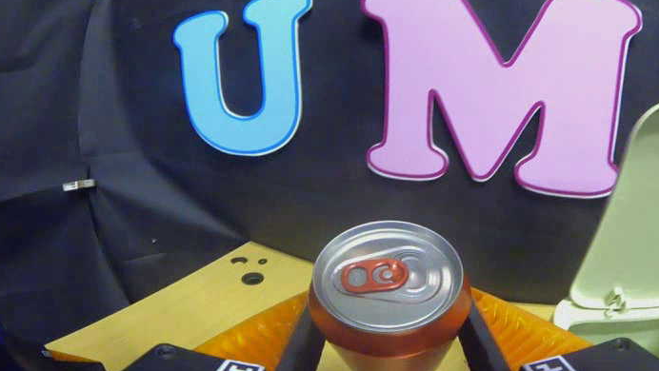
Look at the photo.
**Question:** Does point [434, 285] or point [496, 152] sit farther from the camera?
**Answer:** point [496, 152]

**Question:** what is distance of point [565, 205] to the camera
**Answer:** 0.327m

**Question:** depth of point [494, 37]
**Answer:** 0.273m

